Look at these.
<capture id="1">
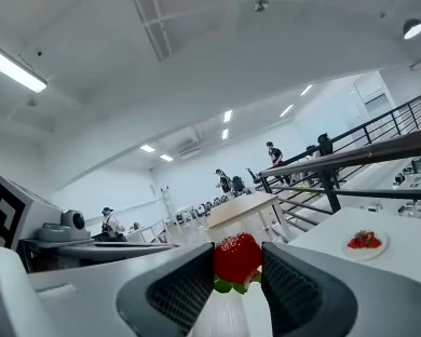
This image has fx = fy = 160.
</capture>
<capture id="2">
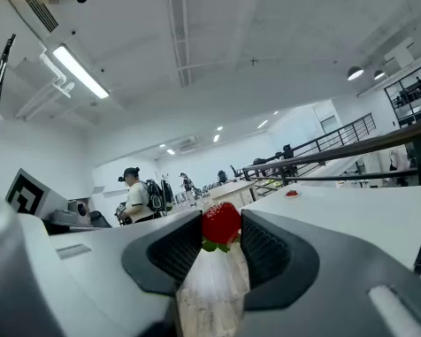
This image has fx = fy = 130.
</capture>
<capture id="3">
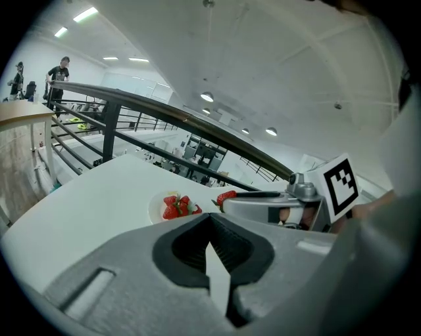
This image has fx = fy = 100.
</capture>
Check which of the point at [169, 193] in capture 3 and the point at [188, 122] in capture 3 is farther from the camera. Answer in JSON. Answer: {"value": "point at [188, 122] in capture 3"}
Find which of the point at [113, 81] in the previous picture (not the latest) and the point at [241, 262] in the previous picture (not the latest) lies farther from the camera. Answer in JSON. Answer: {"value": "point at [113, 81] in the previous picture (not the latest)"}
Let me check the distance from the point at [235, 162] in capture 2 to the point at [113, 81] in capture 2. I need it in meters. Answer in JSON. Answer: {"value_m": 5.34}
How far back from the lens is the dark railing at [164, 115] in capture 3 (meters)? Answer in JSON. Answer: {"value_m": 0.41}
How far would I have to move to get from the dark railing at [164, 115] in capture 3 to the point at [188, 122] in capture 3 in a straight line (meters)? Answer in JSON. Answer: {"value_m": 0.12}
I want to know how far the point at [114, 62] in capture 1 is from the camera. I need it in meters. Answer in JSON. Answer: {"value_m": 2.16}
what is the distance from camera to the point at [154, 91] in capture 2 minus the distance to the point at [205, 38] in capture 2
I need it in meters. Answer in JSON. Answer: {"value_m": 1.01}
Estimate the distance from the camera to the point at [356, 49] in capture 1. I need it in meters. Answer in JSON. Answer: {"value_m": 2.32}
